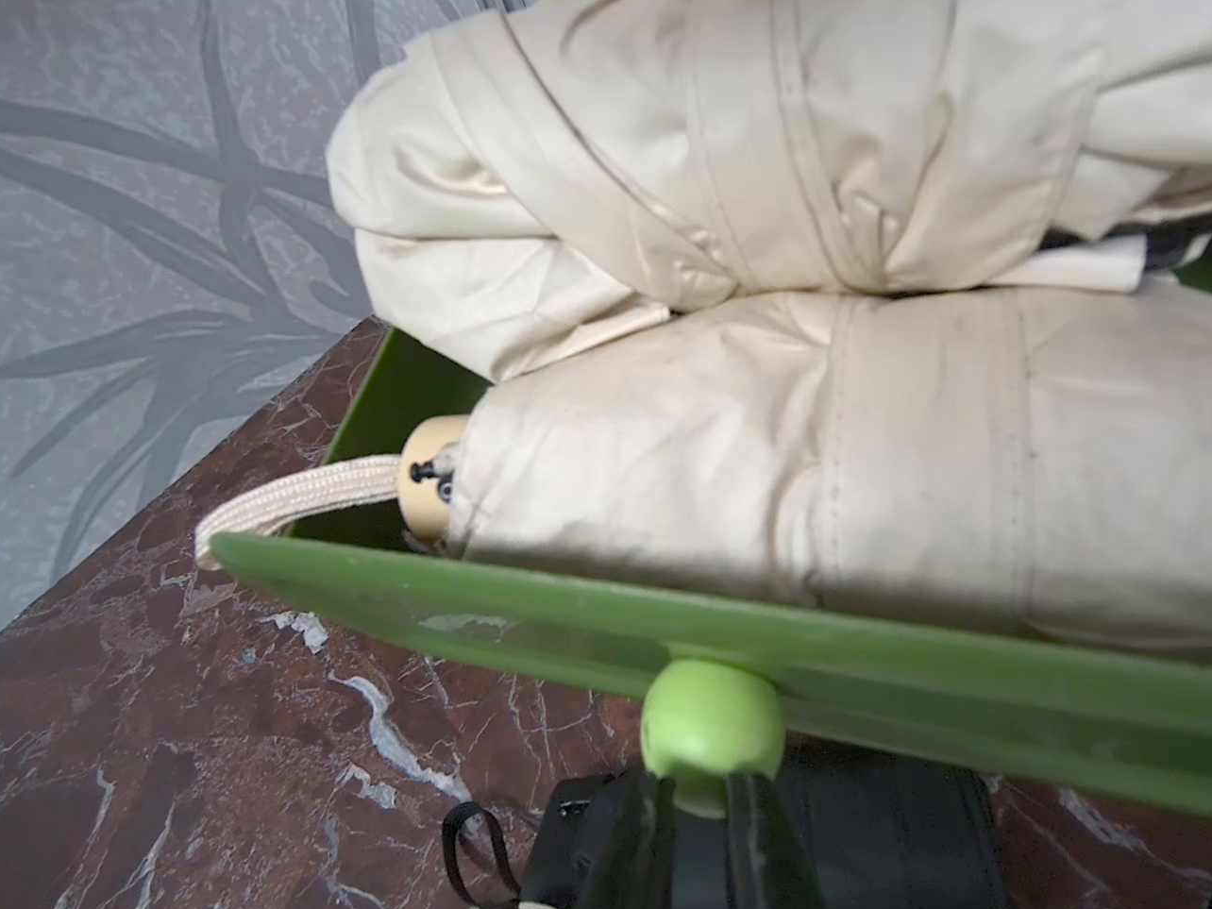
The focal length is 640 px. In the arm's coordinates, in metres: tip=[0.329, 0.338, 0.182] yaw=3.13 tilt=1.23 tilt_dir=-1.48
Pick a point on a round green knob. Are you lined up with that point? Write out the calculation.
Round green knob: at (714, 728)
Spot straight below the gripper: (698, 796)
Offset right in the picture ≈ 0.005 m
Offset up in the picture ≈ 0.005 m
Picture right, in the arm's axes = (cos(yaw), sin(yaw)) = (cos(3.13), sin(3.13)) = (-1.000, 0.012)
Picture up, in the arm's axes = (-sin(yaw), cos(yaw)) = (-0.012, -1.000)
Move = offset right * picture right + offset up * picture up = 0.005 * (-1.000, 0.012) + 0.005 * (-0.012, -1.000) = (-0.005, -0.005) m
New position = tip + move = (0.329, 0.338) + (-0.005, -0.005) = (0.324, 0.333) m
Length of the move = sqrt((-0.005)^2 + (-0.005)^2) = 0.007 m
Lined up (within 0.02 m)? 0.007 < 0.02, so yes
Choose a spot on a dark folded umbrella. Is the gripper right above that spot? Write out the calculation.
Dark folded umbrella: at (888, 855)
Spot straight below the gripper: (698, 796)
Offset right in the picture ≈ 0.025 m
Offset up in the picture ≈ 0.016 m (as if seen from straight overhead; perspective puts the point's pixel below the landing spot)
Picture right, in the arm's axes = (cos(yaw), sin(yaw)) = (cos(3.13), sin(3.13)) = (-1.000, 0.012)
Picture up, in the arm's axes = (-sin(yaw), cos(yaw)) = (-0.012, -1.000)
Move = offset right * picture right + offset up * picture up = 0.025 * (-1.000, 0.012) + 0.016 * (-0.012, -1.000) = (-0.025, -0.016) m
New position = tip + move = (0.329, 0.338) + (-0.025, -0.016) = (0.304, 0.322) m
Length of the move = sqrt((-0.025)^2 + (-0.016)^2) = 0.030 m
Lined up (within 0.02 m)? 0.030 >= 0.02, so no
